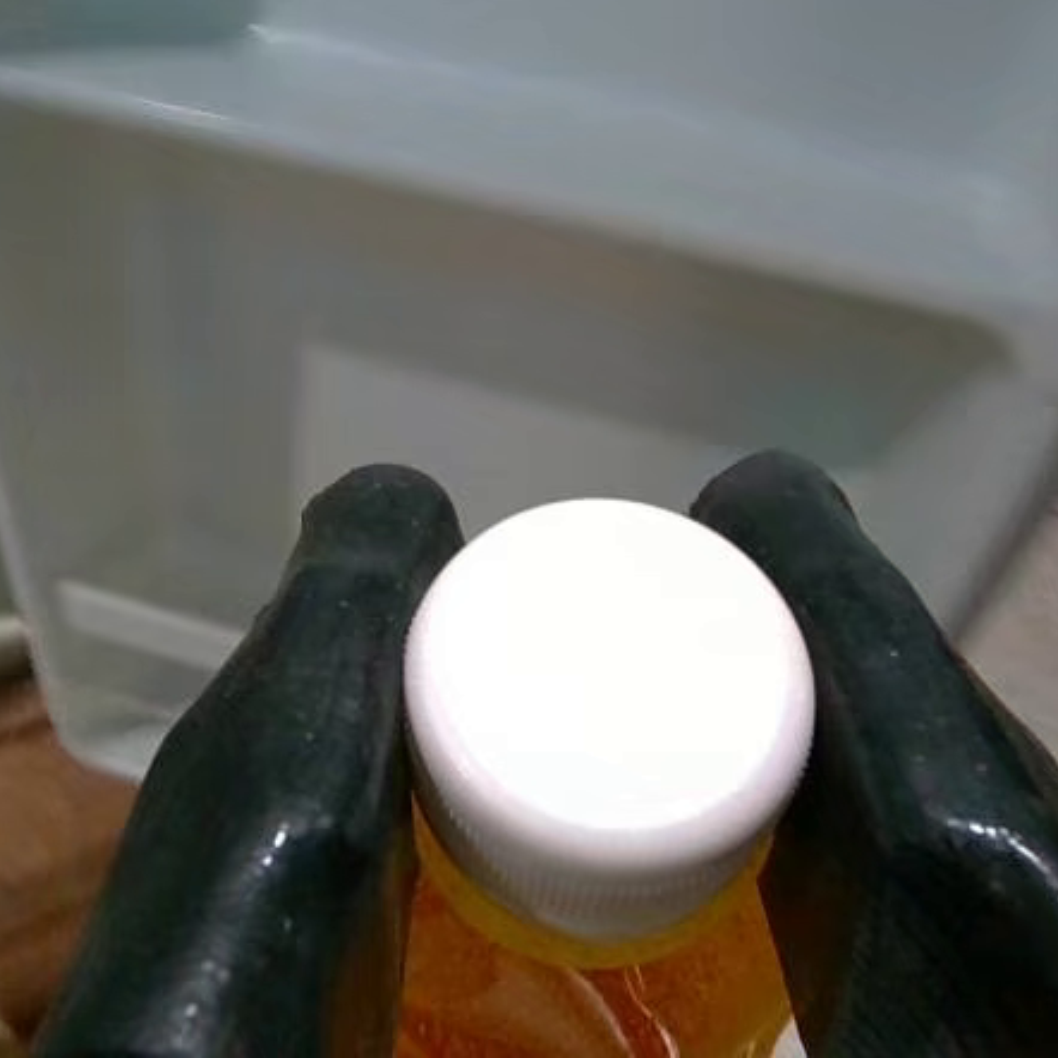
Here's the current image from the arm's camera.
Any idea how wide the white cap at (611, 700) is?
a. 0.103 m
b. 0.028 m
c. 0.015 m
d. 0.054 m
b

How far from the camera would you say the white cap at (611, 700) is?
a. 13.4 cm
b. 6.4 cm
b

